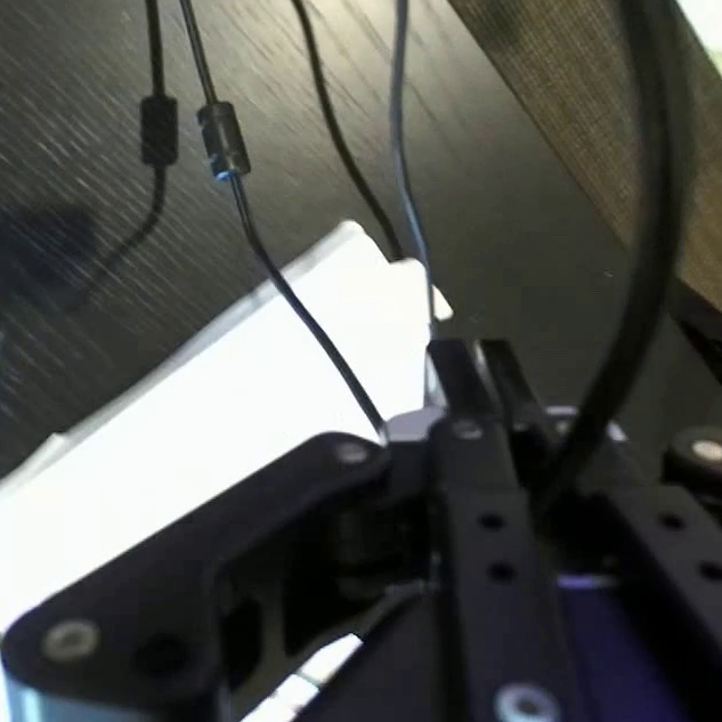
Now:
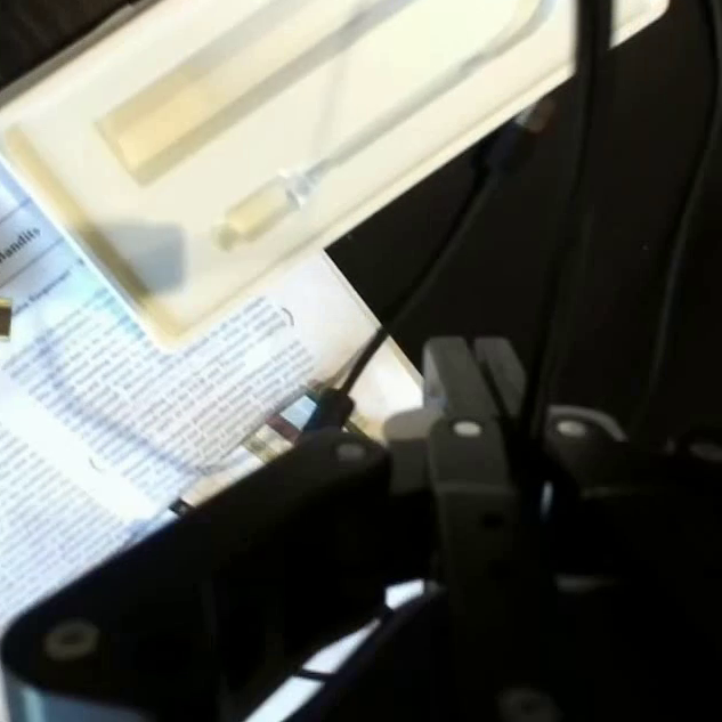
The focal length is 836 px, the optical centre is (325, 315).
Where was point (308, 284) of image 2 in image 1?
hidden
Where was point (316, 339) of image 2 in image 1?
hidden
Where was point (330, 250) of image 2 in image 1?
hidden
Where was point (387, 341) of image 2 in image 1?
hidden
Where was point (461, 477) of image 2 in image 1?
on the gripper
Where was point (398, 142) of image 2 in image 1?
hidden
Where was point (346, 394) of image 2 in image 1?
hidden
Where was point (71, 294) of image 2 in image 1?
hidden
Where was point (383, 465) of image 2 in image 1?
on the gripper
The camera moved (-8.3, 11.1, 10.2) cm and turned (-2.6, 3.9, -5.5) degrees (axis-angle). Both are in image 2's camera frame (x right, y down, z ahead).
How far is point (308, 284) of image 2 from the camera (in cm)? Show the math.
Match in image 1: hidden, so can't triangulate
Depth ≈ 30.3 cm
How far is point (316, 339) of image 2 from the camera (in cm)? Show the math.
Match in image 1: hidden, so can't triangulate
Depth ≈ 31.3 cm
